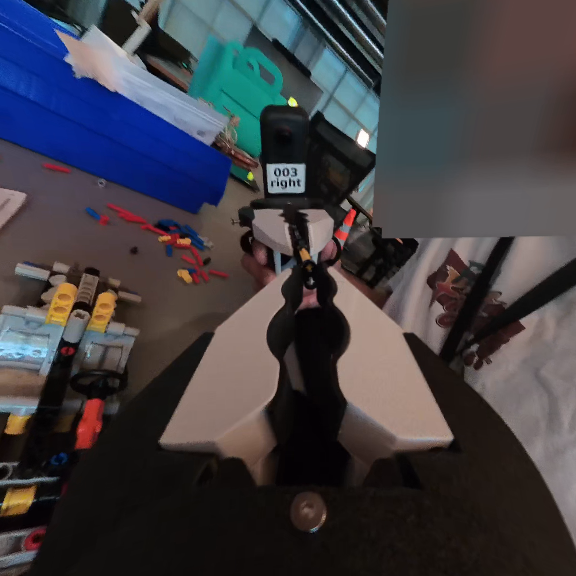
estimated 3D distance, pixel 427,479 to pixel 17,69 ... 17.5 inches
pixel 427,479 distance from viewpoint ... 2.1 inches
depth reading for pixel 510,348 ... 9.8 inches
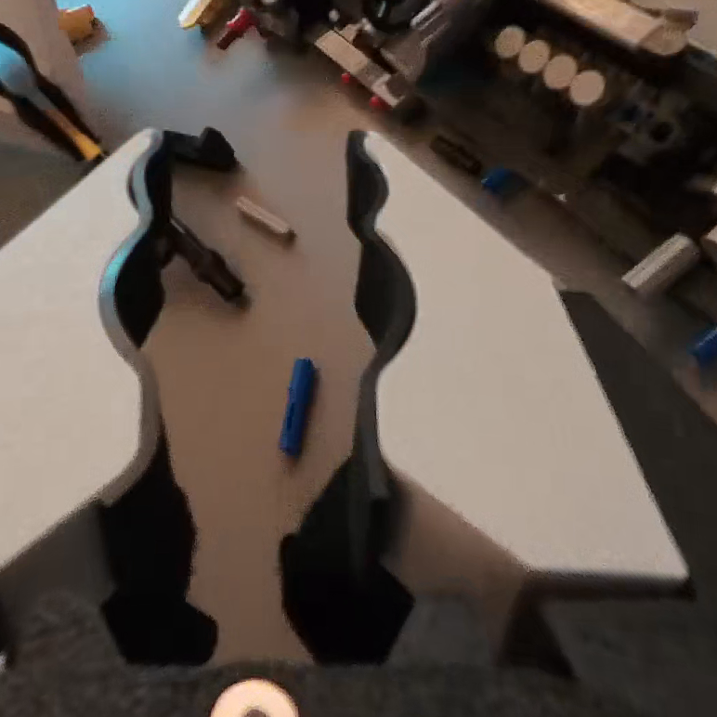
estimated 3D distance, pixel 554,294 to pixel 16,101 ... 7.5 inches
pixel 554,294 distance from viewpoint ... 3.8 inches
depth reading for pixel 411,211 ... 4.3 inches
